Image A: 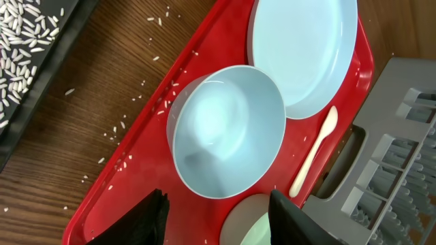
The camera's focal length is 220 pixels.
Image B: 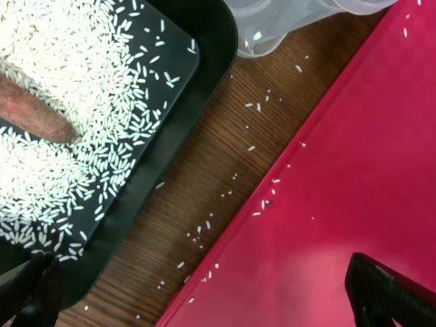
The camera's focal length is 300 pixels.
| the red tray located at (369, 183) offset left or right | Right 135 mm |
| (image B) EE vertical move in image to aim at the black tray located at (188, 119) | Up |
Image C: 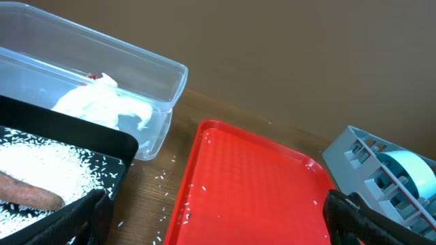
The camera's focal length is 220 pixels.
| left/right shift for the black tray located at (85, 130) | Left 174 mm |
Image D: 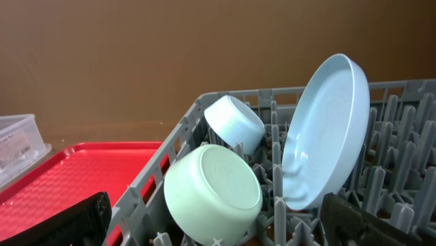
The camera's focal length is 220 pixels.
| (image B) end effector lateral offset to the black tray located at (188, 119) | Left 9 mm |
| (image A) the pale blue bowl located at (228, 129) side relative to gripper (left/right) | Right |
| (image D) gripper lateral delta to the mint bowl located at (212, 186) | Left 4 mm |
